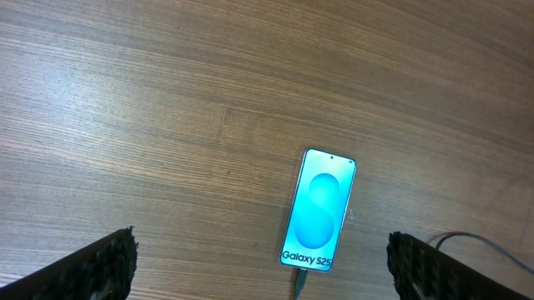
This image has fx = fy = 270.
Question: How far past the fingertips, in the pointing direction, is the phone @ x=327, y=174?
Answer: 21.8cm

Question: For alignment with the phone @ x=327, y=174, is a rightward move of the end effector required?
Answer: yes

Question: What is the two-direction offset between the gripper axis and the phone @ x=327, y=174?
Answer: right by 7.5cm, then down by 10.2cm

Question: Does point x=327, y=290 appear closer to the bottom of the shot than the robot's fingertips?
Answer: yes

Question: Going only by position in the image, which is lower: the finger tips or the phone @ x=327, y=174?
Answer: the finger tips

